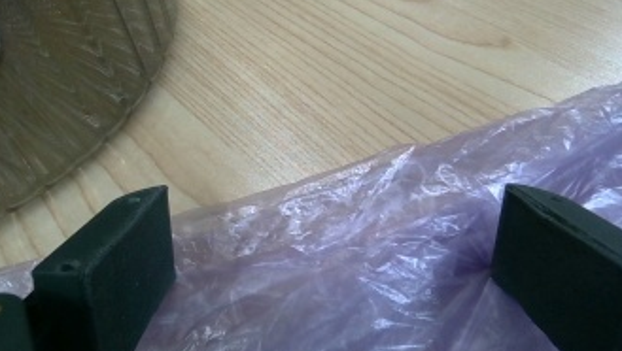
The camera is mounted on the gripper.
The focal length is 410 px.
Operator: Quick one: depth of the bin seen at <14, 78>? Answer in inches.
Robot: 3.8 inches.
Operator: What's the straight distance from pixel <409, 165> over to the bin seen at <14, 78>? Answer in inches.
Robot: 4.0 inches.
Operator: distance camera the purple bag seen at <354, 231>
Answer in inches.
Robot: 4.2 inches.
